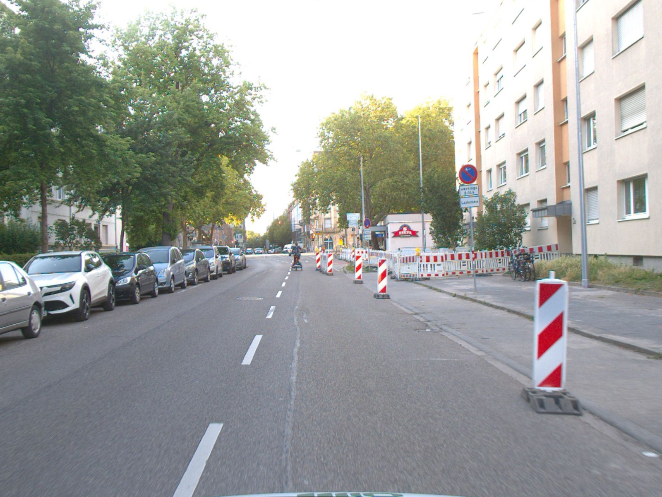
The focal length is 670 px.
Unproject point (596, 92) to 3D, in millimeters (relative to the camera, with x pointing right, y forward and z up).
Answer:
(10138, 25720, 5664)

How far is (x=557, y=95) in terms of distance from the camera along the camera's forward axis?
3094 cm

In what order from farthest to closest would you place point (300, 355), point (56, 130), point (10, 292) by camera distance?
1. point (56, 130)
2. point (10, 292)
3. point (300, 355)

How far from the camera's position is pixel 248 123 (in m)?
47.7

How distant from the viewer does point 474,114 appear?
49206 millimetres

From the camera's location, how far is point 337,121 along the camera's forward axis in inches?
2893

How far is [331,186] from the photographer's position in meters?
74.8

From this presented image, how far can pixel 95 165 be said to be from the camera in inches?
905

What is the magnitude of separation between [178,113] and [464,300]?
28976 mm

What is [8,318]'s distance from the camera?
1088cm

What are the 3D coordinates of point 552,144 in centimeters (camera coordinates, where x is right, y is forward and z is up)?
(1030, 3130, 460)

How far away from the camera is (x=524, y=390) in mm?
7183

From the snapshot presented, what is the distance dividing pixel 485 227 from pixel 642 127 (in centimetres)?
1219

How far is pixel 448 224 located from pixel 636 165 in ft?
67.7

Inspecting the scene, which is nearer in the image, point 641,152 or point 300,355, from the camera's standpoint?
point 300,355

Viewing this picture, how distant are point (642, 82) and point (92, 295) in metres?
18.0

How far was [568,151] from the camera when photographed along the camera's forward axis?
3022 cm

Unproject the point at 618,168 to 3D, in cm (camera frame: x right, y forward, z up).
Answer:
(1020, 2392, 269)

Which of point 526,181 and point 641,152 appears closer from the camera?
point 641,152

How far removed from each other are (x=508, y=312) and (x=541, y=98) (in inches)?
846

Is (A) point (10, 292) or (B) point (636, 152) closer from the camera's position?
(A) point (10, 292)

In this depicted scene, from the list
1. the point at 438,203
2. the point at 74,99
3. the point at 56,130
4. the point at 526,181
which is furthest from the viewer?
the point at 438,203

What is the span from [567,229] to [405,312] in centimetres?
1775
